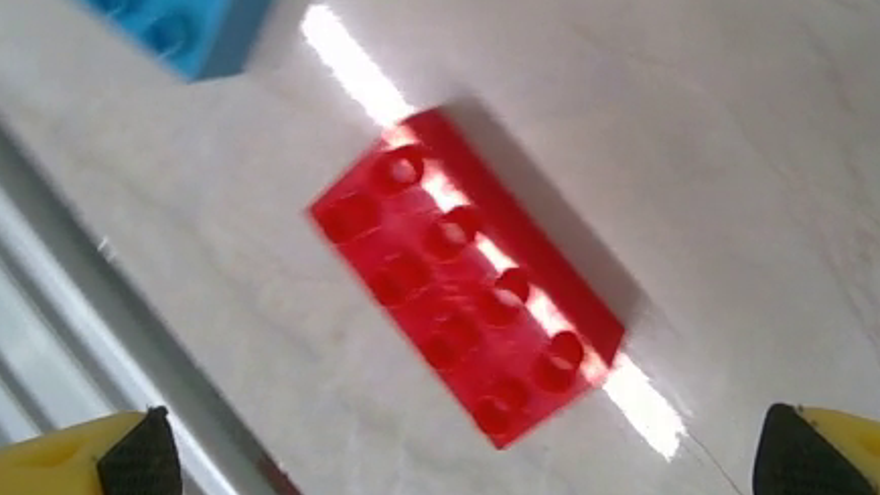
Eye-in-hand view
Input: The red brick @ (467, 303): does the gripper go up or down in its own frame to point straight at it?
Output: down
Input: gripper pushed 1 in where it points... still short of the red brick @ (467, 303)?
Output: yes
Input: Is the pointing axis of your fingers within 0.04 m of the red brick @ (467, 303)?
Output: yes
